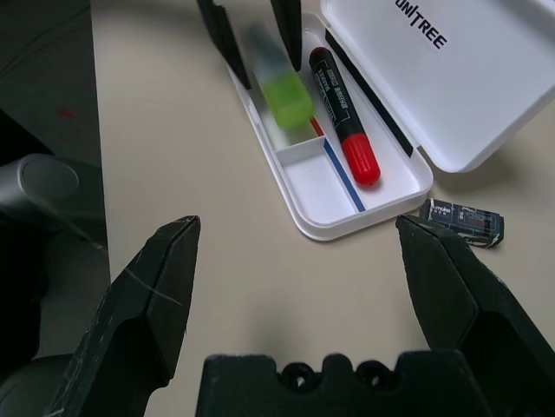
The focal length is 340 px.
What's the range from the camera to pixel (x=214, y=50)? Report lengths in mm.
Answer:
292 mm.
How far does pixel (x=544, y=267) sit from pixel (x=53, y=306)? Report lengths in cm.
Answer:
57.5 cm.
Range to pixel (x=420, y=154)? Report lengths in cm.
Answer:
20.8 cm.
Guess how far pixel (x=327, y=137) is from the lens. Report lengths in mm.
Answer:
220 mm.
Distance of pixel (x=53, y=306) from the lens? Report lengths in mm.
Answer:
496 mm.
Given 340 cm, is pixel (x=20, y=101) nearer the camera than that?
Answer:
Yes.
